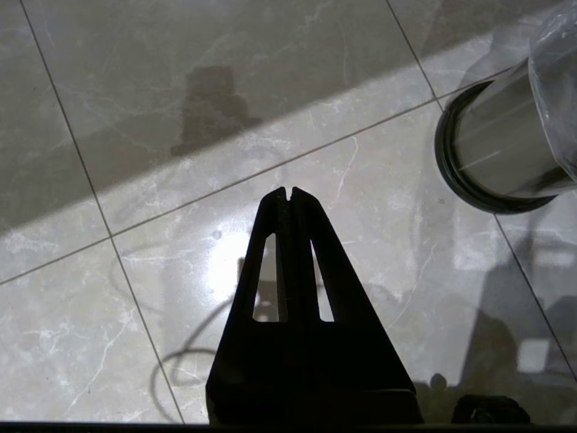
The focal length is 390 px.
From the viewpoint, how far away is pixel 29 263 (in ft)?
2.027

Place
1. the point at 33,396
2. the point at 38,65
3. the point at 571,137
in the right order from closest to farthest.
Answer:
the point at 571,137
the point at 33,396
the point at 38,65

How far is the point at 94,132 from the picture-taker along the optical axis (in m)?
0.654

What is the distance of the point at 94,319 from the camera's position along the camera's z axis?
0.616 m

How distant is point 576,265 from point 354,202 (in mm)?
381

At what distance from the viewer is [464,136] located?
642mm

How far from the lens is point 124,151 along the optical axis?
0.654 m

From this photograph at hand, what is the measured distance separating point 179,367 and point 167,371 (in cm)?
2.1

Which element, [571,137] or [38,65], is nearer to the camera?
[571,137]

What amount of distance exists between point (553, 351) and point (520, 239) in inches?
7.33

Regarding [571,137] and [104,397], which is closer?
[571,137]

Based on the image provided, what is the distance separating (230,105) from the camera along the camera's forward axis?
68.3 centimetres

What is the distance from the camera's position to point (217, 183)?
2.171 ft

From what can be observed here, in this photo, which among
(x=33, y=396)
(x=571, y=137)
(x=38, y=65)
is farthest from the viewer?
(x=38, y=65)

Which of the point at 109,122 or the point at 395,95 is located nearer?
the point at 109,122

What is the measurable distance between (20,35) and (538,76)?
0.795 m

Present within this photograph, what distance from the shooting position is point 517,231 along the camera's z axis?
2.270ft

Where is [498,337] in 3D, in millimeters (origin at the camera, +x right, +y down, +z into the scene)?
(339, 197, 666)

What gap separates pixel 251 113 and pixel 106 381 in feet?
1.663

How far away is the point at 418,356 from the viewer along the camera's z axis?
651mm

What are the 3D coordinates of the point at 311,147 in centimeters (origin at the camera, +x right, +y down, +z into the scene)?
(3.6, -11.8, 68.4)

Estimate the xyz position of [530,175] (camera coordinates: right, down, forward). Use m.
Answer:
(0.324, -0.055, 0.558)

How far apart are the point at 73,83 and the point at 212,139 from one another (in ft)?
0.876
